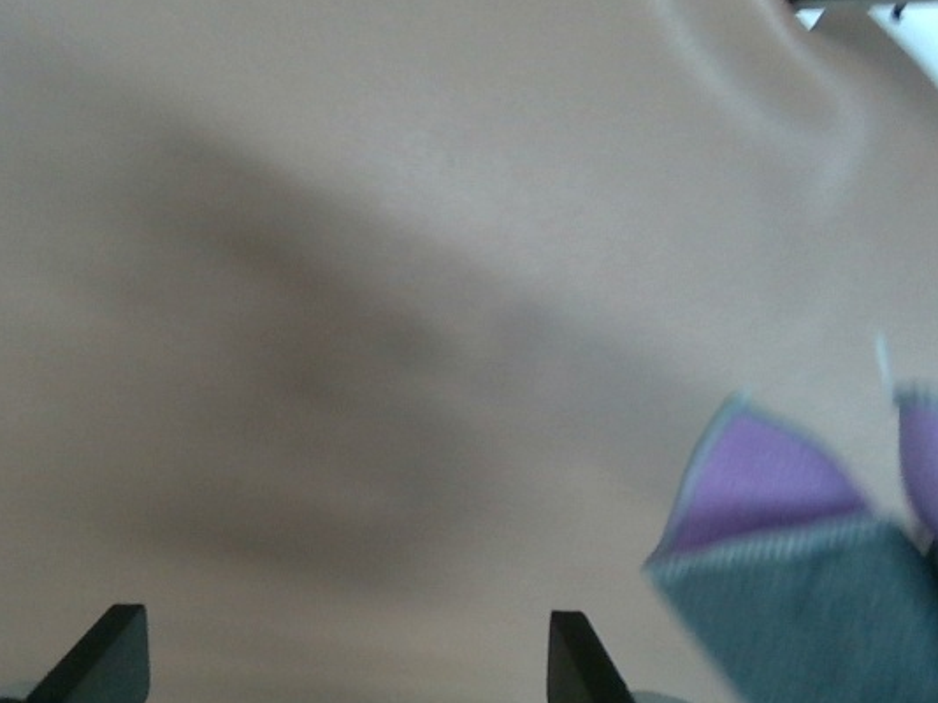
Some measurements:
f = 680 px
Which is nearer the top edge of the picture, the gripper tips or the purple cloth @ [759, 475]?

the purple cloth @ [759, 475]

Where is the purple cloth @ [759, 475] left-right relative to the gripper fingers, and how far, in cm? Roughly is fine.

14cm to the right

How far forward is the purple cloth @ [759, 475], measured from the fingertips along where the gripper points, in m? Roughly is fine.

0.07m

